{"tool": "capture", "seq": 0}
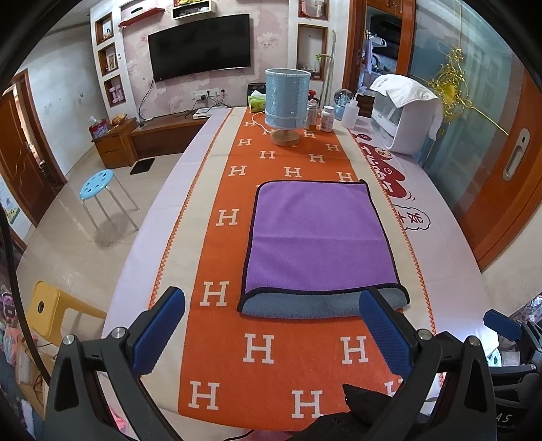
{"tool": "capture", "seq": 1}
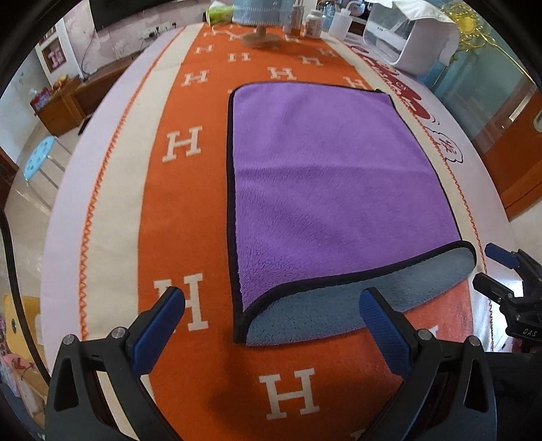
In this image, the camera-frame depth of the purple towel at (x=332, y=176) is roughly twenty centimetres.
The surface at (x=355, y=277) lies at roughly sixteen centimetres from the camera.
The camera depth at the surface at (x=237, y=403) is twelve centimetres.
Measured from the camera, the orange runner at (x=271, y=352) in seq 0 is twenty-seven centimetres away.
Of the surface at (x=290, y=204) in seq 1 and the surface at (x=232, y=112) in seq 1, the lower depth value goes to the surface at (x=290, y=204) in seq 1.
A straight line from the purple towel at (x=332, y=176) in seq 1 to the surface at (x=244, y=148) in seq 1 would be ten centimetres long.
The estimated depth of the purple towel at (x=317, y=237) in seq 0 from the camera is forty centimetres.
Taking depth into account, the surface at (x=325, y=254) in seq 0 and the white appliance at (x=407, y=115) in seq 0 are fifty-nine centimetres apart.
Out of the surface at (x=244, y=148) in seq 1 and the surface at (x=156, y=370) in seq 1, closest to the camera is the surface at (x=156, y=370) in seq 1.
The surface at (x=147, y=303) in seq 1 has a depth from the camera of fifteen centimetres.
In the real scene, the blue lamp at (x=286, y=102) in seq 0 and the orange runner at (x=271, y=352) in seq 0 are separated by sixty centimetres, point to point.
